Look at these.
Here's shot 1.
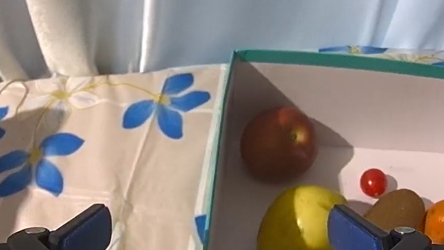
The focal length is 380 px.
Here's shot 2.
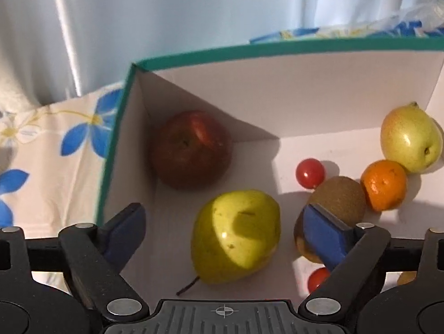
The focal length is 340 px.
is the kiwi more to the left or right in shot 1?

right

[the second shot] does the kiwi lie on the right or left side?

right

